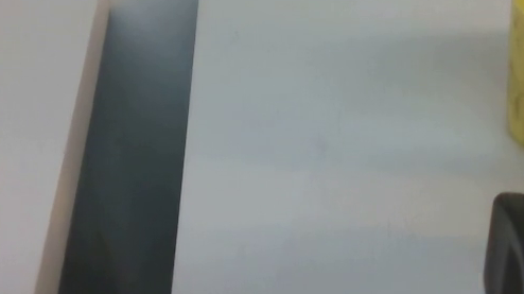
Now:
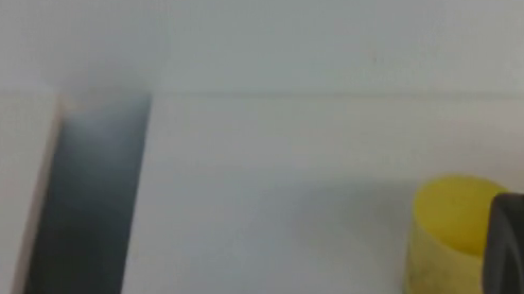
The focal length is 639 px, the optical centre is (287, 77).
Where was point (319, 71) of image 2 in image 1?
out of view
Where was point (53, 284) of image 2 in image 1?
[116, 199]
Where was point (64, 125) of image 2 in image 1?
[112, 10]
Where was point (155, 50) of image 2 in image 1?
out of view
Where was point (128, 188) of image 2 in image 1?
[185, 82]
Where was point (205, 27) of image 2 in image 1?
out of view
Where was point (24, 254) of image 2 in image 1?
[75, 106]
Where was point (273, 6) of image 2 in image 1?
out of view
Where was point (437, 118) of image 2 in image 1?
out of view
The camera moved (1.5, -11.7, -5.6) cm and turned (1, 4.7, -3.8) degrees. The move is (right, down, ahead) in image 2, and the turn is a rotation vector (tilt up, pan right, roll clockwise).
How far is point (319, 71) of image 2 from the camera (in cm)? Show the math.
Same point in image 1: out of view, so can't triangulate
Depth ≈ 64.8 cm
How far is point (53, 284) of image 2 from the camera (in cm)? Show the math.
Same point in image 1: (116, 199)
Lens distortion: small
With the camera's turn undone = (116, 199) rotated by (-1, -4.7, 3.8) degrees = (49, 200)
Parallax in y = 200 - 284 = -84 px
Pixels from centre = 200 - 77 = 123 px
Depth = (focal length · move down - pixels from centre · move ahead) / parallax = (639 · (-11.7) - 123 · (-5.6)) / (-84) = (-7476.3 - (-688.8)) / (-84) = -6787.5 / (-84) = 80.8 cm
